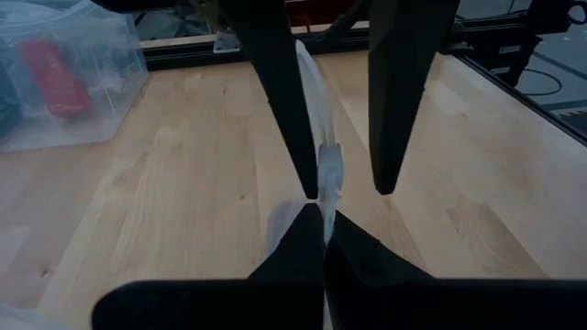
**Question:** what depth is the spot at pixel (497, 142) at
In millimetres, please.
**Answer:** 345 mm.

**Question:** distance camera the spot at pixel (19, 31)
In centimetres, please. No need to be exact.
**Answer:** 27 cm.

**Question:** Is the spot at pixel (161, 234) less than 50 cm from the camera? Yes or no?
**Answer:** Yes.

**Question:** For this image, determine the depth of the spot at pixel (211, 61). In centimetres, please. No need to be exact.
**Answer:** 54 cm.

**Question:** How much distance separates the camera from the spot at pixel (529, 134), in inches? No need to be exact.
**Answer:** 14 in.

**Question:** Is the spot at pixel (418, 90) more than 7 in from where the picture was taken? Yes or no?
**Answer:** No.

